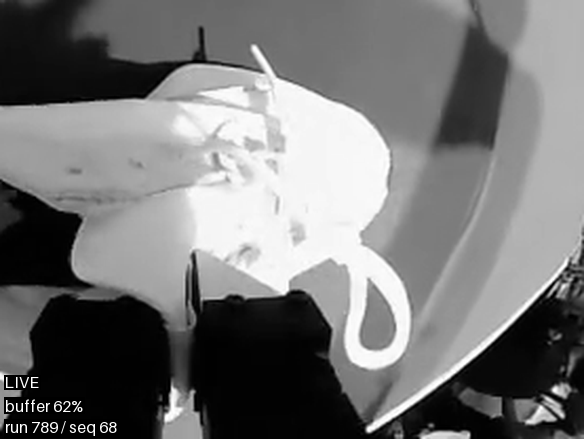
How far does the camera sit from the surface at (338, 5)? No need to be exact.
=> 24 centimetres
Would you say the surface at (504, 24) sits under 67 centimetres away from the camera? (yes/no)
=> Yes
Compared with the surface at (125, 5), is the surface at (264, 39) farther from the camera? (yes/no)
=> Yes
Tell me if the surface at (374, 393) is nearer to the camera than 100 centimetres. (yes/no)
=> Yes
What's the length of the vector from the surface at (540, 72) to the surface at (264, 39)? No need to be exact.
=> 38 centimetres
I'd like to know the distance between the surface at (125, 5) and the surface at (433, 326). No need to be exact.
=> 42 centimetres
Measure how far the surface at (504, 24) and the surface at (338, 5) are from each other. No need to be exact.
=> 22 centimetres
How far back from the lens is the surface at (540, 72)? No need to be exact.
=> 44 centimetres
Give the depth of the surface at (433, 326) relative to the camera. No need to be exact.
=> 46 centimetres
